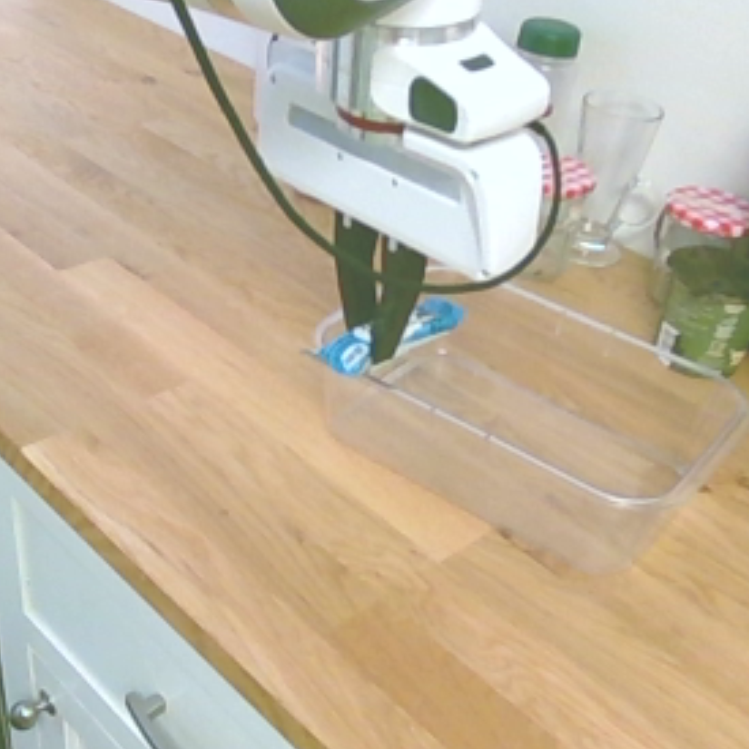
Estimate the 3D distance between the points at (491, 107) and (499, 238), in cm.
6.8
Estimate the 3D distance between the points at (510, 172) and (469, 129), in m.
0.036
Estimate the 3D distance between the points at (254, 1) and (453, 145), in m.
0.132
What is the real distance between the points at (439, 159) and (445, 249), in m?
0.050
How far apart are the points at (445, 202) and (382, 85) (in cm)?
7.0
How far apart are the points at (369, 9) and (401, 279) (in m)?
0.198
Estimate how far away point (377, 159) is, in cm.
60.7
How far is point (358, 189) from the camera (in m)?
0.624
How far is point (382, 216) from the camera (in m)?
0.618
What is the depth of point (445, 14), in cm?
53.6
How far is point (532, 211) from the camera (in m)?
0.572
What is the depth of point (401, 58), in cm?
53.7
